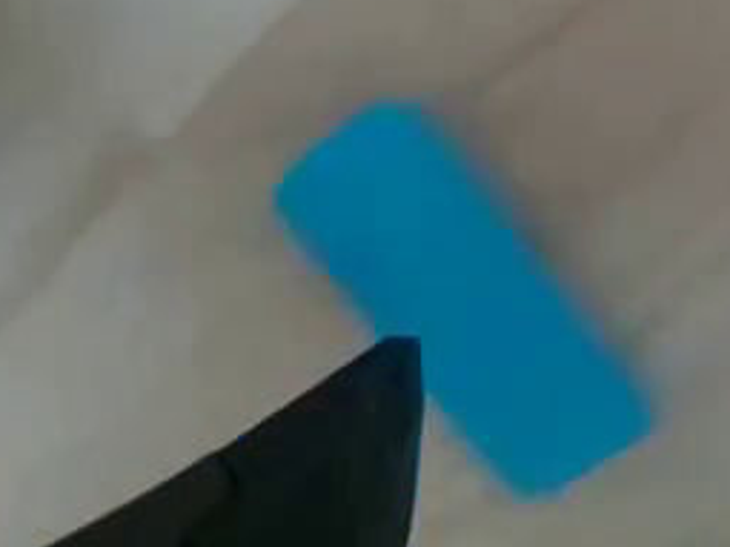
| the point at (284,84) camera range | 0.110 m |
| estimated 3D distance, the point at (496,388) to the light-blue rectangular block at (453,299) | 0.013 m |
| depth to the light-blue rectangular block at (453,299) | 0.112 m |
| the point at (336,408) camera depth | 0.087 m |
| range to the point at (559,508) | 0.122 m |
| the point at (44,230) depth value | 0.120 m |
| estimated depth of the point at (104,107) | 0.114 m |
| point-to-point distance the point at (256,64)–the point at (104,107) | 0.019 m |
